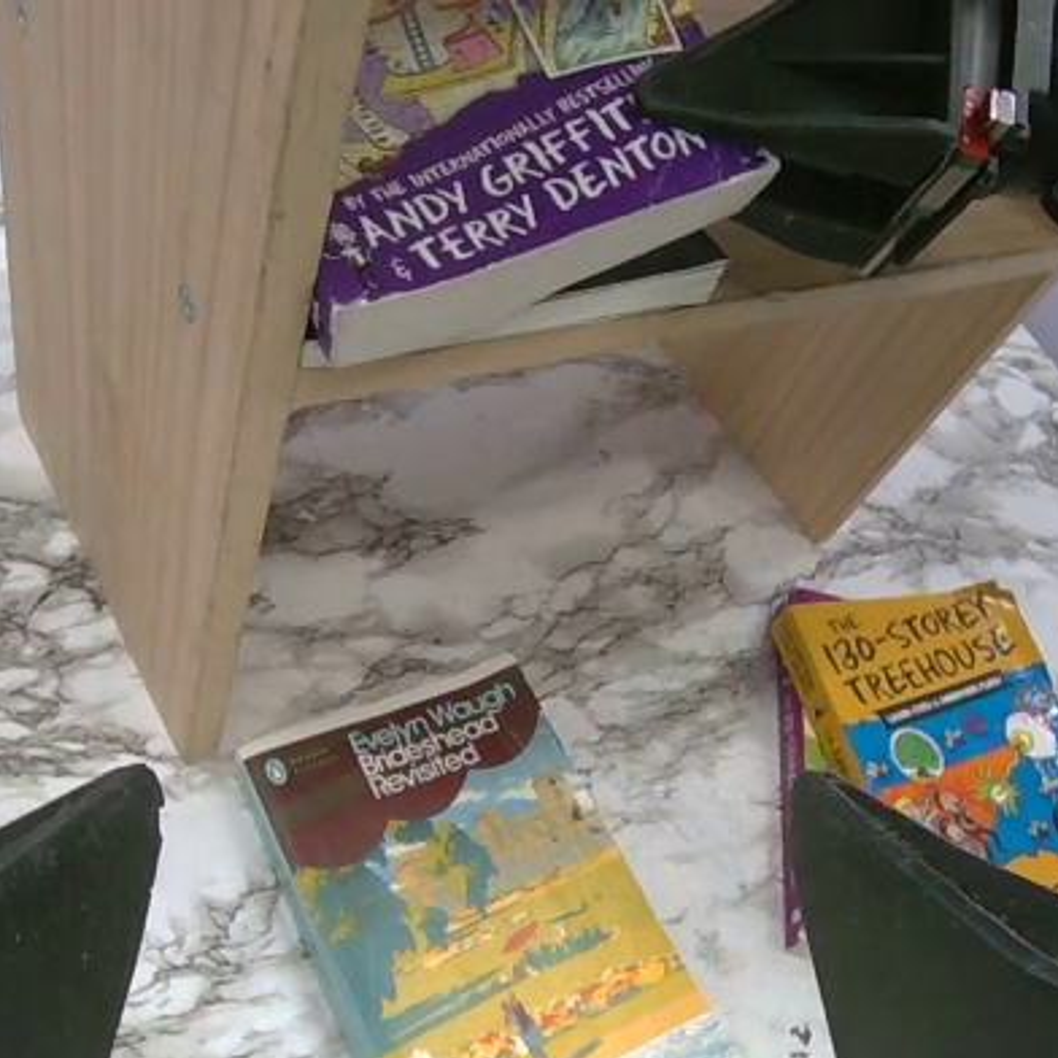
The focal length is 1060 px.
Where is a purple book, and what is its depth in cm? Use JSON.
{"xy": [546, 182], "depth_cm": 26.9}
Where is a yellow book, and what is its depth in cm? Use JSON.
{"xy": [935, 713], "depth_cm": 51.7}
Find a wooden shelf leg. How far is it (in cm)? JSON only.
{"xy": [821, 398], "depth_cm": 59.4}
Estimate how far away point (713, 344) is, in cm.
64.6
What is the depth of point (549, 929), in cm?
41.6
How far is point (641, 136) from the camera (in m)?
0.278
